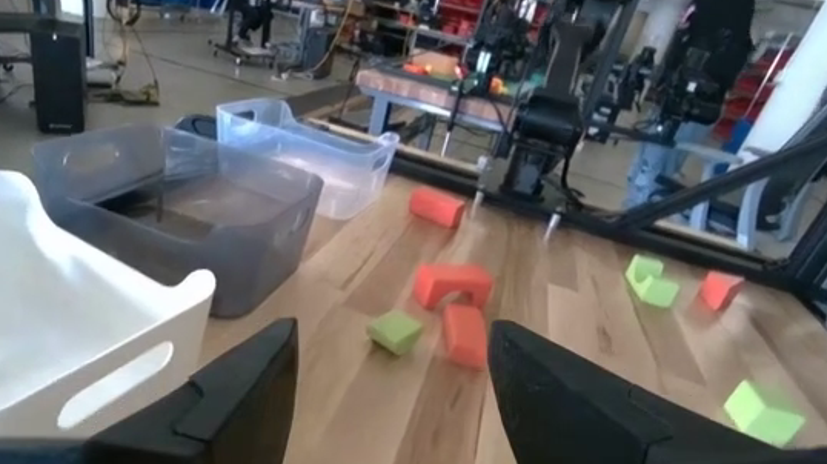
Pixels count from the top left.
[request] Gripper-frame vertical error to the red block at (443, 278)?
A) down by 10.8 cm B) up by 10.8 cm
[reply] A) down by 10.8 cm
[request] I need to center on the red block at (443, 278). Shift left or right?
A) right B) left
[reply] A) right
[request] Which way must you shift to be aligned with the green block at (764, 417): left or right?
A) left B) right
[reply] B) right
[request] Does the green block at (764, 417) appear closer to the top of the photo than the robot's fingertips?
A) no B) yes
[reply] A) no
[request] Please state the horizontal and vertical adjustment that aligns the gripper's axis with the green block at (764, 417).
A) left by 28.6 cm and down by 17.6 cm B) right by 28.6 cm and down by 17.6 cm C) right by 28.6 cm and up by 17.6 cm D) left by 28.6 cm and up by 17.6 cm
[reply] B) right by 28.6 cm and down by 17.6 cm
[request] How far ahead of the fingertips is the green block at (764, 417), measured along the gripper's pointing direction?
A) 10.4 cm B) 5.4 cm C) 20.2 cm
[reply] C) 20.2 cm
